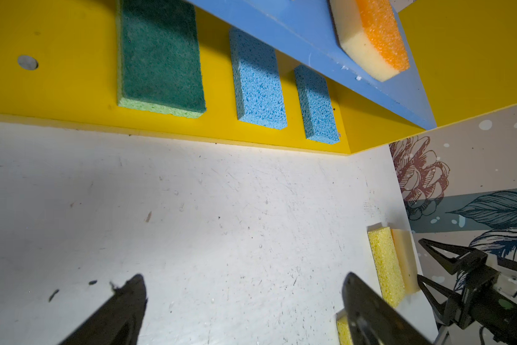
1. If a laser pointer's dot moved from the blue sponge @ 258,87 to the green sponge @ 160,81 on a screen displaying this picture, would it travel right or left?
Left.
2. Copying the photo's arrangement of the blue sponge @ 258,87 and the green sponge @ 160,81 onto a shelf, which side would the green sponge @ 160,81 occupy, left or right?
Left.
3. If two balls were rolled at equal speed straight from the camera, one to the blue sponge @ 258,87 and one to the green sponge @ 160,81, which object would be hit later, the green sponge @ 160,81 or the blue sponge @ 258,87?
The blue sponge.
